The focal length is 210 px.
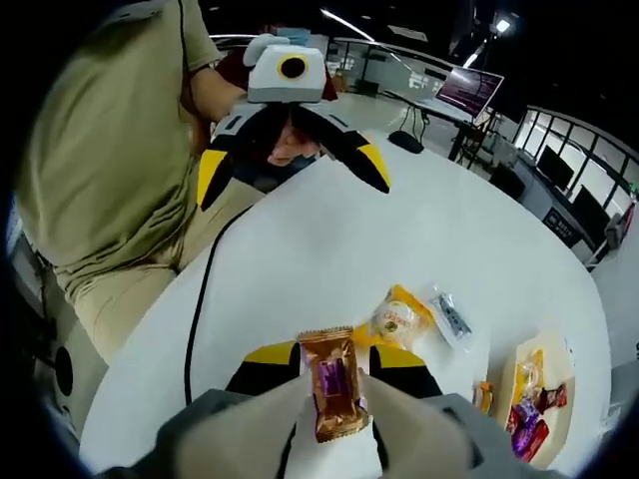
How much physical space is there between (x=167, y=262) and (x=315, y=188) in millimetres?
263

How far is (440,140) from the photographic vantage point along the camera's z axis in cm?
316.2

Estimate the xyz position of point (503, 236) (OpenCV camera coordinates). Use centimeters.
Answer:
(33.0, -2.5, 30.4)

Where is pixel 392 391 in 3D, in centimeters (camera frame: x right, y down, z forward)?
(2.2, 5.0, 6.0)

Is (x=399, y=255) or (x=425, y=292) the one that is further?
(x=399, y=255)

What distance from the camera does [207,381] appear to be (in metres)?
0.116

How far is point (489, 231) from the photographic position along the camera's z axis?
30.2 centimetres

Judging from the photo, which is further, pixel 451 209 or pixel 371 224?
pixel 451 209

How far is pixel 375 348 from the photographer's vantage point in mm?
101

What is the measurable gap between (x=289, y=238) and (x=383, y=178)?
114 mm

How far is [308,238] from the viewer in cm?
22.5

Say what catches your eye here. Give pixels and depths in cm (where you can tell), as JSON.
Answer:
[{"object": "small clear sachet", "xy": [449, 317]}, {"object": "brown-and-purple foil snack packet", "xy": [332, 384], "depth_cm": 11.0}, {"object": "yellow wrapped bun", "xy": [391, 319], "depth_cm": 15.4}]

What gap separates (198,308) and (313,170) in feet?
0.855

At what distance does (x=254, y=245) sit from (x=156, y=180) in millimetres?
197

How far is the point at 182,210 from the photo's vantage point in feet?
0.873

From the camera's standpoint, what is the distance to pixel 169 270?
26.3cm

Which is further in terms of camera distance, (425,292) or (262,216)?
(262,216)

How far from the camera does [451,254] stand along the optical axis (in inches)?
9.57
